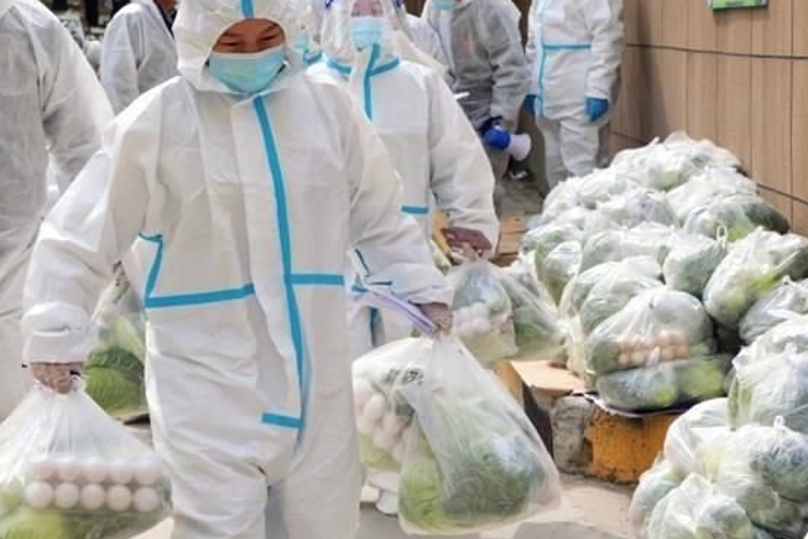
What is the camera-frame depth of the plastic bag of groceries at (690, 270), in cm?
677.0
